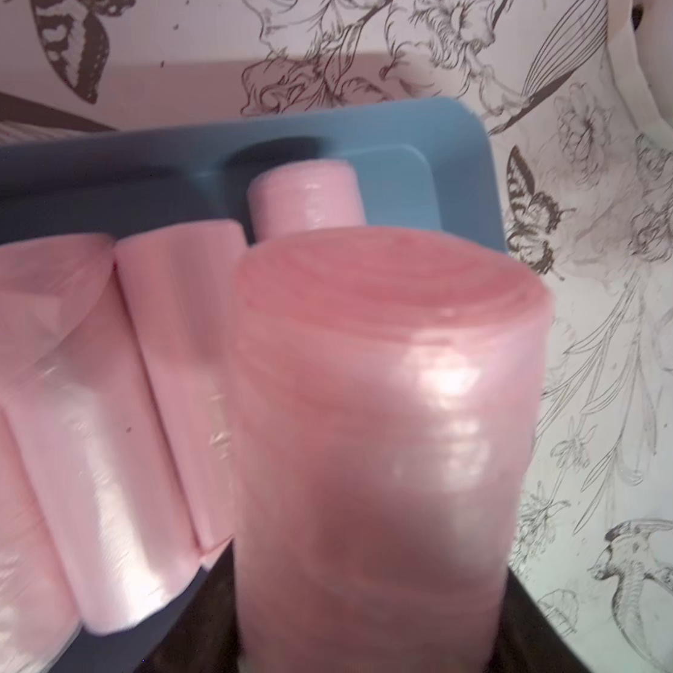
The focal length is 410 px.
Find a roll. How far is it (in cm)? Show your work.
Position in the image: (54, 339)
Endpoints: (29, 240), (135, 624)
Size in pixels = √((135 - 29)² + (624 - 240)²) = 398 px
Real size ≈ 12.3 cm
Distance = focal length · real size / size in pixels = 410 · 12.3 / 398 = 12.7 cm
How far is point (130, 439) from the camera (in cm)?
13.2
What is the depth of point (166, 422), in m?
0.137
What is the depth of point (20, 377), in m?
0.121
